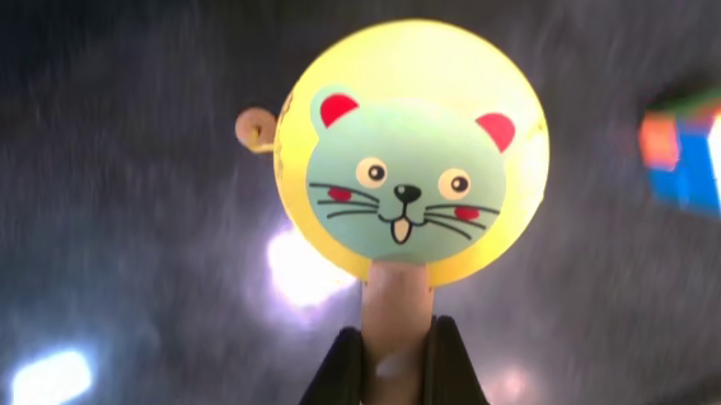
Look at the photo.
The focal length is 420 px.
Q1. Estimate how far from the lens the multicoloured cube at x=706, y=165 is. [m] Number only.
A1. 0.223

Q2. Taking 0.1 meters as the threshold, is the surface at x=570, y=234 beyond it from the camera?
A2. yes

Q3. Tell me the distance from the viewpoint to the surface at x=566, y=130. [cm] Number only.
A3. 25.6

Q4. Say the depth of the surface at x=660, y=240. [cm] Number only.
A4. 27.7

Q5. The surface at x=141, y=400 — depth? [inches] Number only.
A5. 10.6

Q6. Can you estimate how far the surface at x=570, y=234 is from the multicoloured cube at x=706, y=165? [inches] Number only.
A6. 3.1

